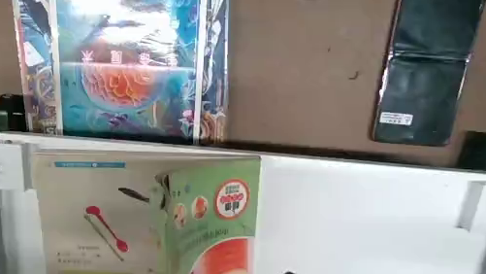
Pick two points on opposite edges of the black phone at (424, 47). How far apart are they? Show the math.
Actual size ~ 7.6 cm
Endpoints: (390, 40), (471, 57)
Apparent size = sqrt((471 - 390)**2 + (57 - 40)**2) = 83 px
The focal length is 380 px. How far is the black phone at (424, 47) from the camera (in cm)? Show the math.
Depth = focal length * actual size / apparent size = 380 * 7.6 / 83 = 34.8 cm
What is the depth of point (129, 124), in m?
0.379
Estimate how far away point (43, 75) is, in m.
0.386
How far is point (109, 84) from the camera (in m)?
0.362
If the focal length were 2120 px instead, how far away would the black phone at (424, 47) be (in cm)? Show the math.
Depth = focal length * actual size / apparent size = 2120 * 7.6 / 83 = 194.1 cm
